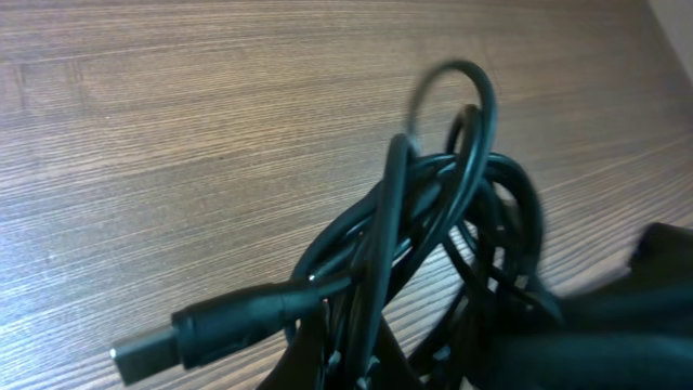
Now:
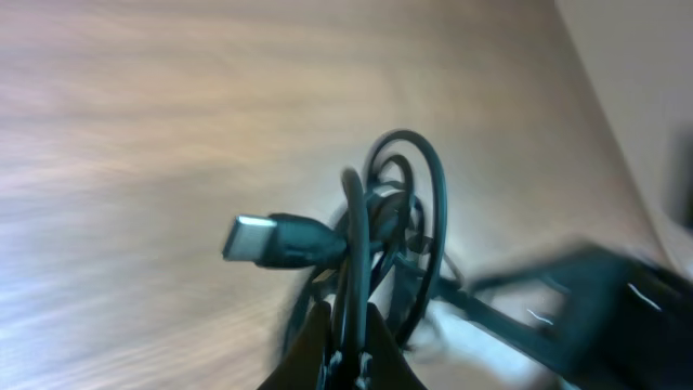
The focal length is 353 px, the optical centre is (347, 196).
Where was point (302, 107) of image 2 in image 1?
[322, 93]
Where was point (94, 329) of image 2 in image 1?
[110, 323]
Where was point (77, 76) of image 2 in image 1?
[94, 75]
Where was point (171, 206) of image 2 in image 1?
[185, 200]
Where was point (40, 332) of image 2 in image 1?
[60, 324]
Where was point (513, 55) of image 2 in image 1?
[568, 22]
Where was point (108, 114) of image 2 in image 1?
[123, 110]
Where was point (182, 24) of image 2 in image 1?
[195, 15]
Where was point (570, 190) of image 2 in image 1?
[641, 172]
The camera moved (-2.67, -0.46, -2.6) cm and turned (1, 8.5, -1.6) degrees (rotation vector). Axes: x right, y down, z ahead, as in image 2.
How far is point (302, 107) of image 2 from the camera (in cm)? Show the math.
Match in image 1: (322, 93)
Lens distortion: small
Corrected for the turn = (322, 93) rotated by (-1, -8.5, 1.6) degrees = (272, 96)
Shift in x = 272 - 302 = -30 px
Pixels from centre = 272 - 347 = -75 px
Depth = (focal length * move right - pixels from centre * move ahead) / shift = (353 * (-2.67) - (-75) * (-2.6)) / (-30) = (-942.51 - 195) / (-30) = -1137.51 / (-30) = 37.9 cm
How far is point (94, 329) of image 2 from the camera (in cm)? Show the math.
Match in image 1: (110, 323)
Lens distortion: small
Corrected for the turn = (110, 323) rotated by (-1, -8.5, 1.6) degrees = (19, 338)
Shift in x = 19 - 94 = -75 px
Pixels from centre = 19 - 347 = -328 px
Depth = (focal length * move right - pixels from centre * move ahead) / shift = (353 * (-2.67) - (-328) * (-2.6)) / (-75) = (-942.51 - 852.8) / (-75) = -1795.31 / (-75) = 23.9 cm
